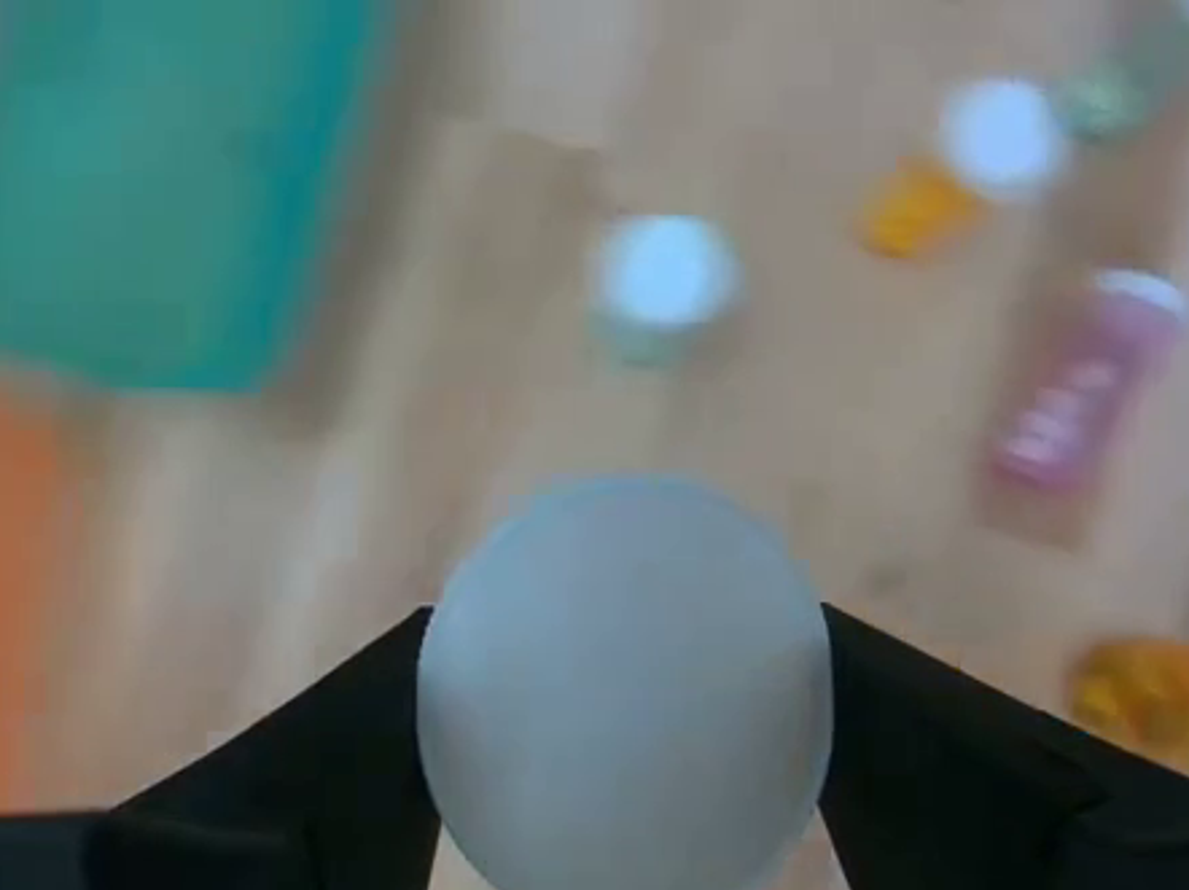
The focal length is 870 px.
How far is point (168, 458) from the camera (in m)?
0.26
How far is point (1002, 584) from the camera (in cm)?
26.1
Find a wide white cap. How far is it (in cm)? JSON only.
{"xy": [671, 270], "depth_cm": 20.1}
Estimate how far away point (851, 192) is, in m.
0.27
